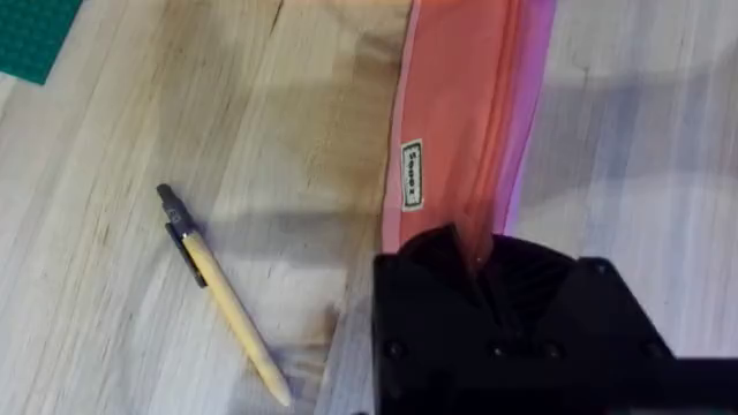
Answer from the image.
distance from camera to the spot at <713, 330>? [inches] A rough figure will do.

11

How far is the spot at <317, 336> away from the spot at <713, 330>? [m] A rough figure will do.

0.25

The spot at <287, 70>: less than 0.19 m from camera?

no

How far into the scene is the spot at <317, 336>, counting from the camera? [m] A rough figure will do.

0.25

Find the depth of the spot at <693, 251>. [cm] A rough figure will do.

28

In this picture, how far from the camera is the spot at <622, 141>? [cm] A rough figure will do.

28

